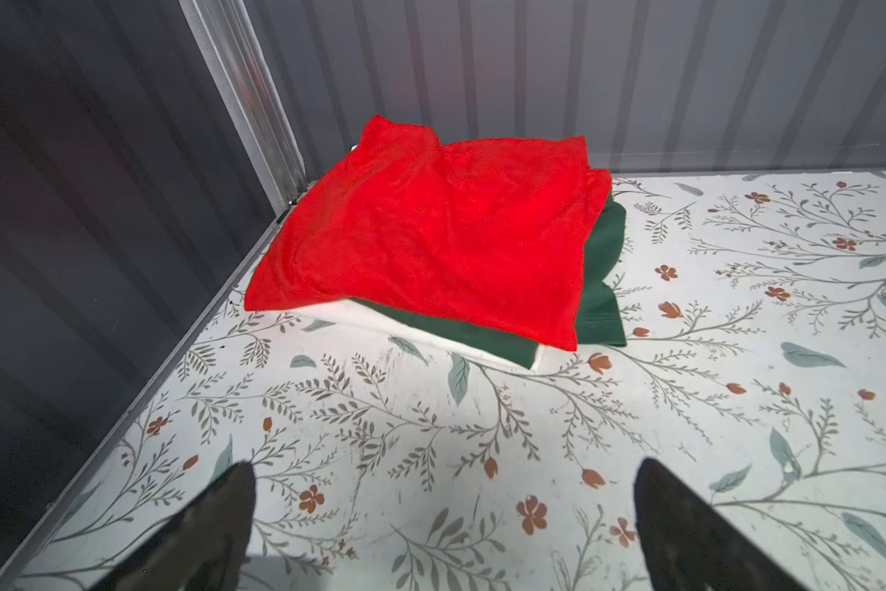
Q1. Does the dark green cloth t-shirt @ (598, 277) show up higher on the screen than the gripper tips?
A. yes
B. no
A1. A.

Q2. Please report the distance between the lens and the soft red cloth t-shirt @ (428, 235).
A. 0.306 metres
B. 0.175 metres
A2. A.

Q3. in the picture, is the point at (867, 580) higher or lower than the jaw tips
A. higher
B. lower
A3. B.

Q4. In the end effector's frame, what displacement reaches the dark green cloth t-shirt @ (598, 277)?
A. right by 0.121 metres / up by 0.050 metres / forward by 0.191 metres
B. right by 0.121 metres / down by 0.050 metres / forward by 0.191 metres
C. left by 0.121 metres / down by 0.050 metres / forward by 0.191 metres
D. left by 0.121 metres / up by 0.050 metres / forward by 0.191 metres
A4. B.

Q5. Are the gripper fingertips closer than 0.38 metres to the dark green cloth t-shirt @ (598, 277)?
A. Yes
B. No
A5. A.

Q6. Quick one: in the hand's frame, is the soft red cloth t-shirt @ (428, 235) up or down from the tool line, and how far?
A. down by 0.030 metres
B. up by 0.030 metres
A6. A.

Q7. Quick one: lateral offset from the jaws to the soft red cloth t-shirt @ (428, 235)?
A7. Left by 0.007 metres.

